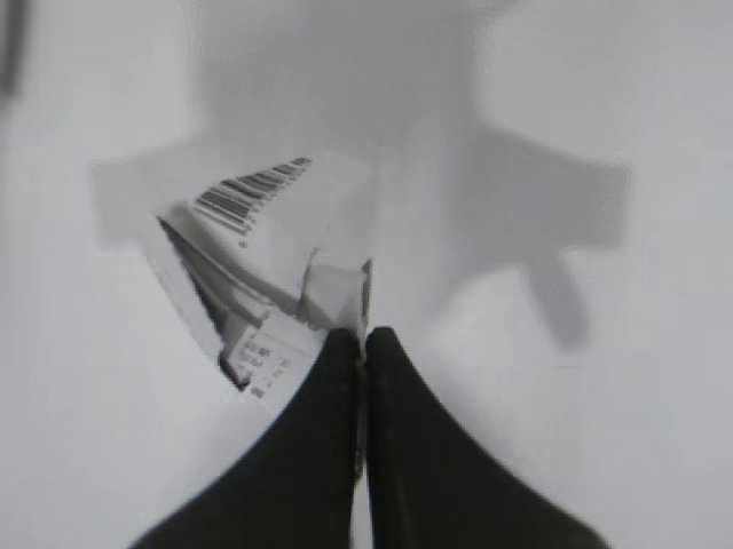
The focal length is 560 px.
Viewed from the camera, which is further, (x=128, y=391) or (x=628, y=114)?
(x=128, y=391)

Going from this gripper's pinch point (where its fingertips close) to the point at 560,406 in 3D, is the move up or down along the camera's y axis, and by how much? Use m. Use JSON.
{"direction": "down", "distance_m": 0.021}

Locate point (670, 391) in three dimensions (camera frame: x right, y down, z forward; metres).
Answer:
(0.089, 0.041, 0.167)

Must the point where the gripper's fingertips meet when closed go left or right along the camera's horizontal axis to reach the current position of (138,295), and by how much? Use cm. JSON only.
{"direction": "left", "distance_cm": 6.6}

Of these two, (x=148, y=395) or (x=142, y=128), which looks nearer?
(x=142, y=128)

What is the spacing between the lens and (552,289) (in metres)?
0.16

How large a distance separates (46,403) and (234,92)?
0.369 ft

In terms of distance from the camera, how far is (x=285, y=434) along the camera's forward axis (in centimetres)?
8.0

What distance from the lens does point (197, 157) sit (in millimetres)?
154

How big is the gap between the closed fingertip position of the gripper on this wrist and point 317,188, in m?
0.06

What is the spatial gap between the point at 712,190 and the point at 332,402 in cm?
12.4

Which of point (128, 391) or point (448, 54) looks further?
point (128, 391)

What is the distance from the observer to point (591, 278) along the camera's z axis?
0.523ft

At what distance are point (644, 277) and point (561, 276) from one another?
0.02m

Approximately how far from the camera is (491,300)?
0.16 m

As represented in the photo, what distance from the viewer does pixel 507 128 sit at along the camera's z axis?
14.9cm

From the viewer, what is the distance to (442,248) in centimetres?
15.8

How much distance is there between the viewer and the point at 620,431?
0.17 m

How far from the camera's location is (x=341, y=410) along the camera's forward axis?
8.7cm

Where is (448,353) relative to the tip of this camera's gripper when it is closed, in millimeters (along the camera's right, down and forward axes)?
(25, 4, 45)

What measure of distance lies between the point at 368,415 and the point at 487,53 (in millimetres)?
95

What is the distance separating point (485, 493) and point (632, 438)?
128 mm

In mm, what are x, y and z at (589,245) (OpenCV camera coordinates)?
(61, -2, 157)

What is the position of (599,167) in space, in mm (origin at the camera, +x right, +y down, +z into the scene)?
(62, -23, 151)

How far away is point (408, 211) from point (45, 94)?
0.335 ft
